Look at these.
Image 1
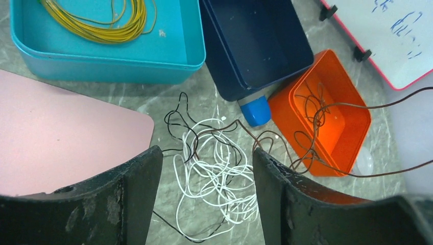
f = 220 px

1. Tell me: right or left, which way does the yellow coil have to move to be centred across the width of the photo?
right
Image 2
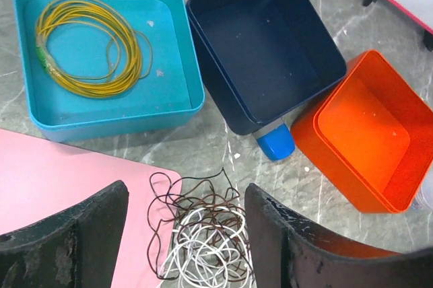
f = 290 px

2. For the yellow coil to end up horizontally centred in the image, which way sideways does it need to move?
right
